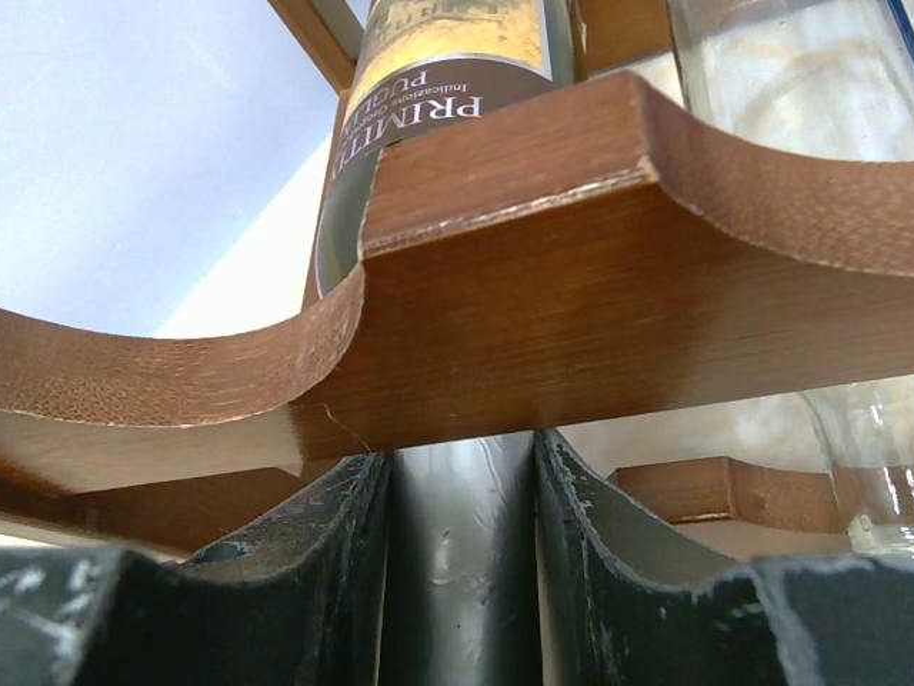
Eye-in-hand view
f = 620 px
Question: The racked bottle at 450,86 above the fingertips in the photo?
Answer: Yes.

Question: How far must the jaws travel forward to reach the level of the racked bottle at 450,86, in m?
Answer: Around 0.034 m to go.

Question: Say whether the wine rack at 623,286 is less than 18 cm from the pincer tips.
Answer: yes

